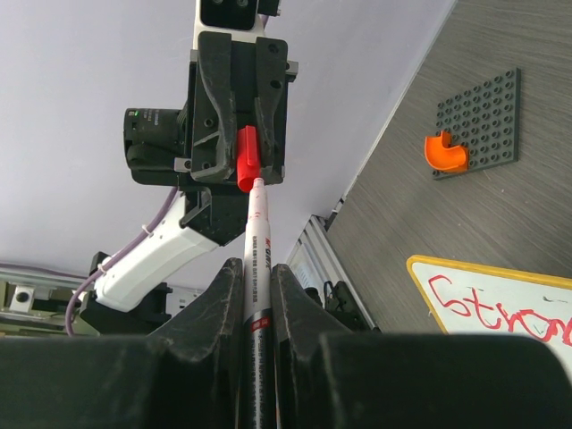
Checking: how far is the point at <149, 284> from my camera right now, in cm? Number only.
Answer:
46.6
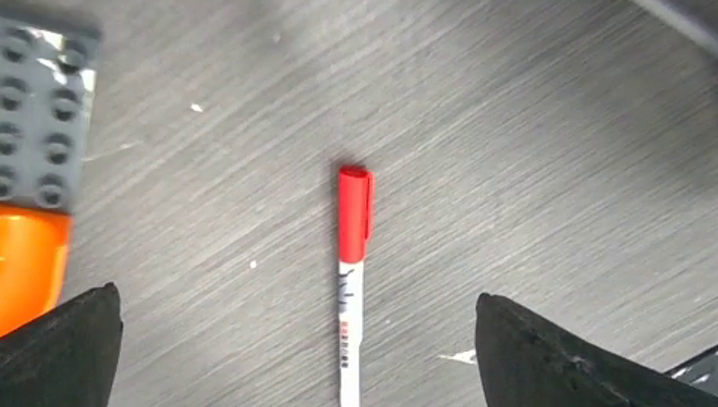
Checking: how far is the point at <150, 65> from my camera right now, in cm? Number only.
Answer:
21.1
